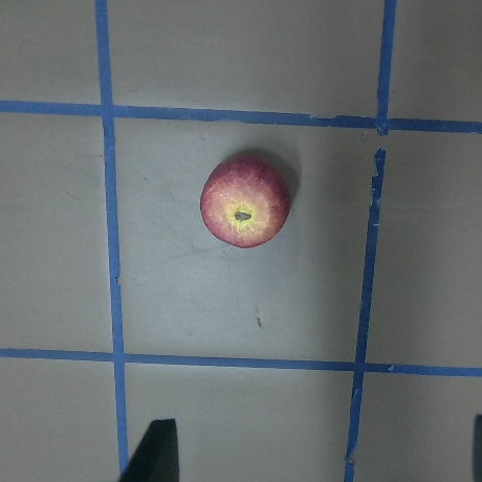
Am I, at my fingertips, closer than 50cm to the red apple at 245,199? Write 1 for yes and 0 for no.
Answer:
1
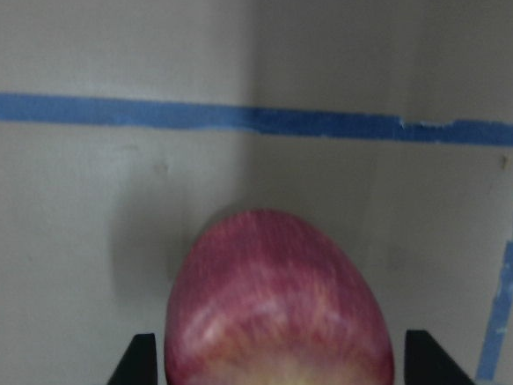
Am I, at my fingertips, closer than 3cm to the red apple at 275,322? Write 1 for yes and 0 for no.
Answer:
0
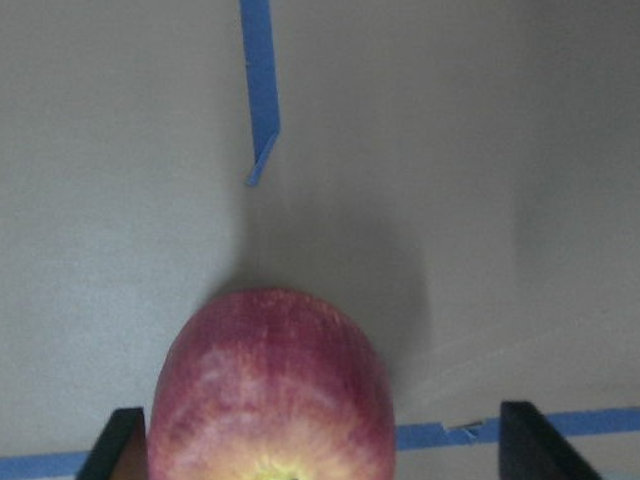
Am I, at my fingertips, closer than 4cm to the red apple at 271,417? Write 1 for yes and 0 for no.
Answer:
1
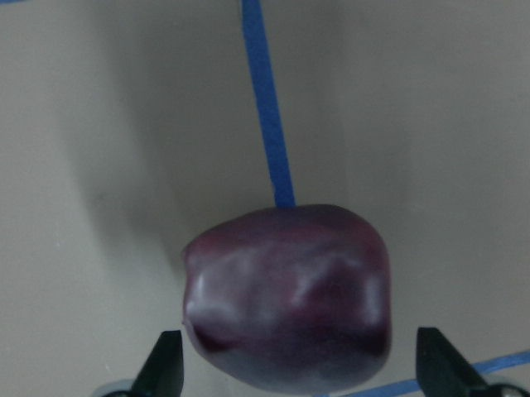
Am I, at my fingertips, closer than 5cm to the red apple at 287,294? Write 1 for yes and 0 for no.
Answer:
1
